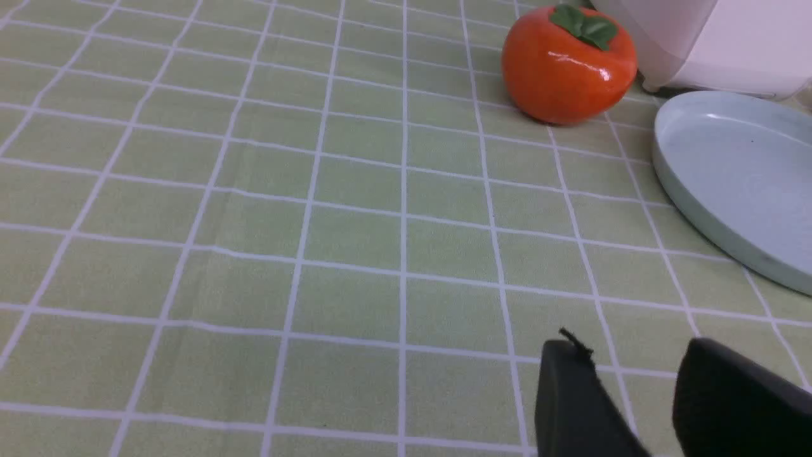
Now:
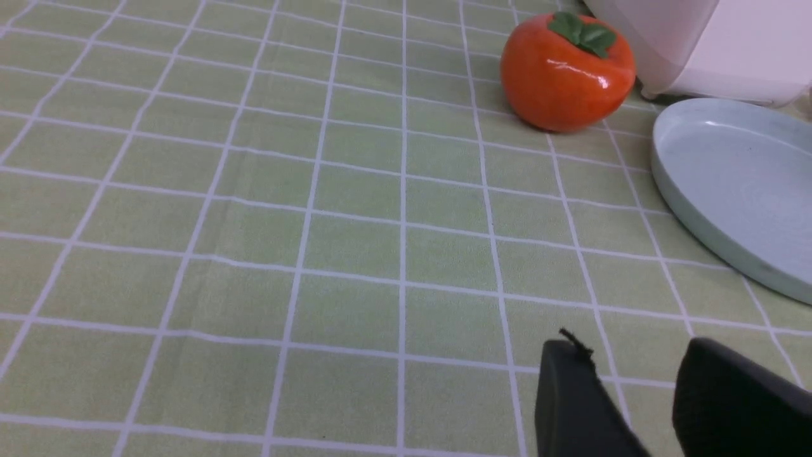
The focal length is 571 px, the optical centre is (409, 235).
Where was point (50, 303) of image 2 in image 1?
[50, 294]
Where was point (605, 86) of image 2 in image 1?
[606, 78]
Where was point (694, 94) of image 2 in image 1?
[695, 86]
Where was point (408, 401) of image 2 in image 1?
[409, 391]
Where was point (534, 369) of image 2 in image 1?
[535, 361]
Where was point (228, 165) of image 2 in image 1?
[228, 156]
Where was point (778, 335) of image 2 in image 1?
[779, 326]
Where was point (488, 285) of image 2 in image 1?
[489, 276]
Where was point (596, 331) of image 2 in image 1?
[598, 323]
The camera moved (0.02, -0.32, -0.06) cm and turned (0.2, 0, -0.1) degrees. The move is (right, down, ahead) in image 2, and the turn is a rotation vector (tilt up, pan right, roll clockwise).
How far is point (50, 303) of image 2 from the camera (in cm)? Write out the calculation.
Match in image 1: (50, 294)
Lens distortion: small
Corrected for the turn = (50, 294) rotated by (-0.2, 0, 0.1) degrees = (50, 295)
Disparity in y = 295 - 303 = -8 px, too small to triangulate
Depth ~ 22.2 cm
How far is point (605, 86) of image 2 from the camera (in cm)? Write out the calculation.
Match in image 1: (606, 78)
Lens distortion: small
Corrected for the turn = (606, 78) rotated by (-0.2, 0, 0.1) degrees = (606, 80)
Disparity in y = 80 - 86 = -6 px, too small to triangulate
Depth ~ 34.4 cm
